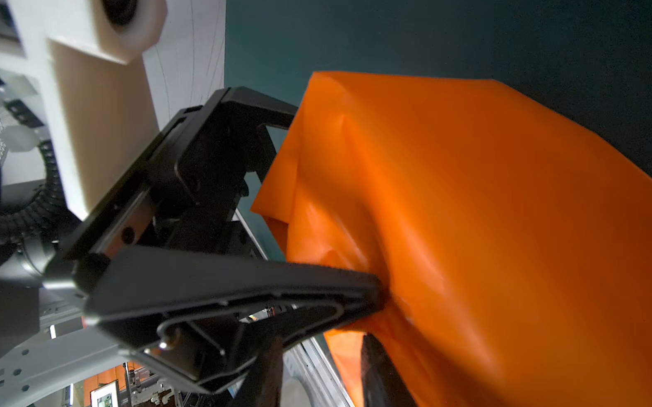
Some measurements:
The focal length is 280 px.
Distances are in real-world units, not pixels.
- I'd like to know the distance between point (49,8) and point (580,4).
- I'd say 20.7 cm.
- Point (221,293) from point (399,333), distance?
- I'd say 5.7 cm.
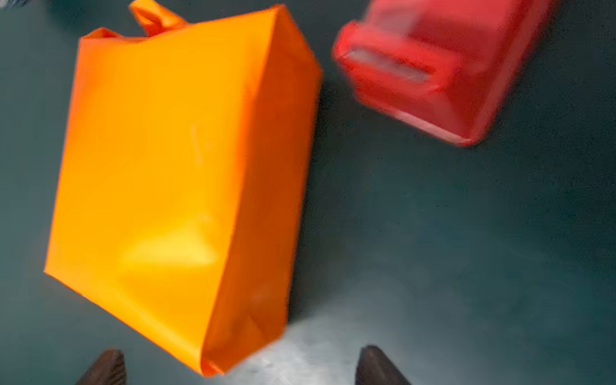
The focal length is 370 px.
- I'd like to know the distance between point (602,211) and point (479,52).
- I'd say 7.9 cm.
- Point (486,31) from point (479,267), distance?
- I'd say 9.6 cm.
